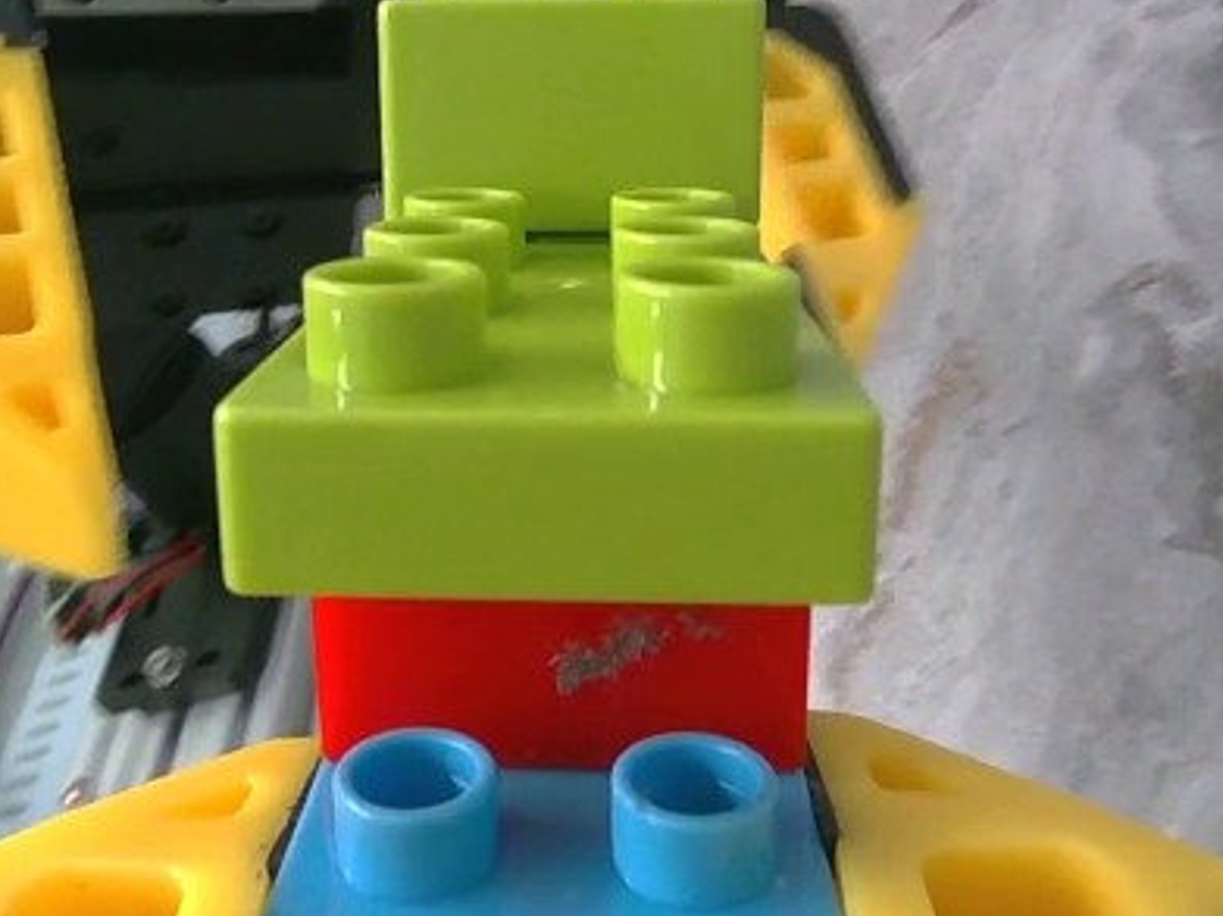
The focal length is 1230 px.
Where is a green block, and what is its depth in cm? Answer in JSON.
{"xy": [564, 101], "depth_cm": 10.0}
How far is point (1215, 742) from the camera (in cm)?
25.8
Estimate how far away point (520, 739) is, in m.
0.07
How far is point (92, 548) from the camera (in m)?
0.13
